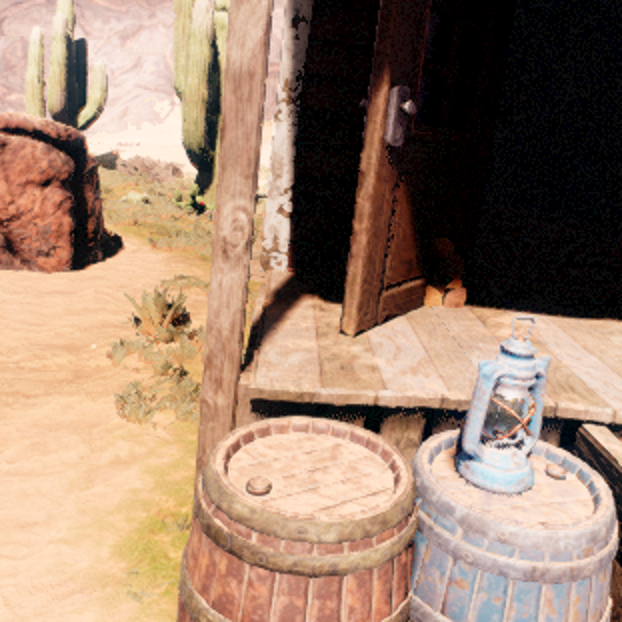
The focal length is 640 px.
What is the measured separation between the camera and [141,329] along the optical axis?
18.2ft

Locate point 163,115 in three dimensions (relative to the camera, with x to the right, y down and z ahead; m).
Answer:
(-6.13, -8.33, 27.22)

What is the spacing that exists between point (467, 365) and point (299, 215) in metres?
1.83

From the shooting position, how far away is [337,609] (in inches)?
66.0

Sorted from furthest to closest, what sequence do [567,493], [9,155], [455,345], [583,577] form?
[9,155]
[455,345]
[567,493]
[583,577]

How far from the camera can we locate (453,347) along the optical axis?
3132 mm

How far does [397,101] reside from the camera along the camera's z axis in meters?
2.84

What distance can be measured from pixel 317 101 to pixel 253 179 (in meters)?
1.91

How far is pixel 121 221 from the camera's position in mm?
9719

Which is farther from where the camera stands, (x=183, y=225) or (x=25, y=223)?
(x=183, y=225)

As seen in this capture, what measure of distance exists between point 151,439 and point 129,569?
1115mm

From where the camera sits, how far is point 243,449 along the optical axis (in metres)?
2.03

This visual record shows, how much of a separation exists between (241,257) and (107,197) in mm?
9565

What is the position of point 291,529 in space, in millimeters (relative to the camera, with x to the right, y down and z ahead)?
(-43, 542, 1637)

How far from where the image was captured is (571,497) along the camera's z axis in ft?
6.30

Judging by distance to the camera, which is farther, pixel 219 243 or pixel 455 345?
pixel 455 345

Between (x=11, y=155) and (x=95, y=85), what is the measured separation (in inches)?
261

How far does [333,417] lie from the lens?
2621mm

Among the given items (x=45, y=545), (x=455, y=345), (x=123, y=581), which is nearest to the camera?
(x=123, y=581)

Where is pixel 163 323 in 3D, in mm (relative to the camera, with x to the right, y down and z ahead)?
(-1284, 91, 5799)

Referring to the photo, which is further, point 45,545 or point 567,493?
point 45,545

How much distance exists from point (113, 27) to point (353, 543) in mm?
34641

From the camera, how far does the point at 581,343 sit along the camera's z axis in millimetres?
3460
